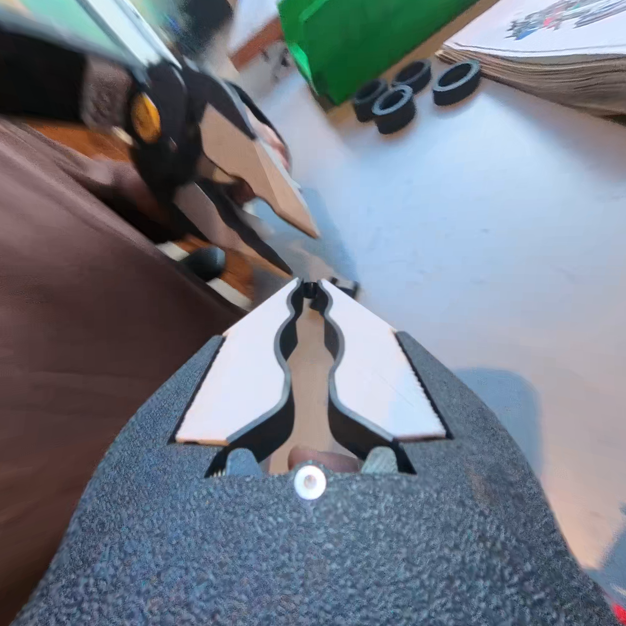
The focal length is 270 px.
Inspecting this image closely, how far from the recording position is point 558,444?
0.127 m

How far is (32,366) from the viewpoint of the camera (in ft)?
0.571

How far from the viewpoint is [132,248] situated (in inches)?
9.79

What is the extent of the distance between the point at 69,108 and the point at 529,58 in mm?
324

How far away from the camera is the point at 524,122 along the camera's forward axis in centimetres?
21.6

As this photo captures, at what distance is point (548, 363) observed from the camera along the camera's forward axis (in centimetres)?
14.2

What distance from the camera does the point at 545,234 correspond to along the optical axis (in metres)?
0.171

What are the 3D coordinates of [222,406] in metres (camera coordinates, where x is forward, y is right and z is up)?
(0.071, -0.024, -0.024)

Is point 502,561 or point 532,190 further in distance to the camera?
point 532,190

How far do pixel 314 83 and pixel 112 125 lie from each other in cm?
27.7

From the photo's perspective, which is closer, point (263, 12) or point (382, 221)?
point (382, 221)

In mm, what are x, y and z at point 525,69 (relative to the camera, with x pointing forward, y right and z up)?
(218, 172, 198)

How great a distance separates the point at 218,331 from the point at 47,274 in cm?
15.2

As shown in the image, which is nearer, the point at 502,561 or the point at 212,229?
the point at 502,561

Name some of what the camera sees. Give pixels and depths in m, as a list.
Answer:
- open instruction book [548, 56]: 0.196 m
- small black pin [309, 289]: 0.146 m
- green box [356, 32]: 0.318 m

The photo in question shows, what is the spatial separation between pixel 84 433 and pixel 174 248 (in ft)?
0.941

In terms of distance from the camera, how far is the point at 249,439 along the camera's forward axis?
0.065 m

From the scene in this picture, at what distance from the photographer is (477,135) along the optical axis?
9.18 inches
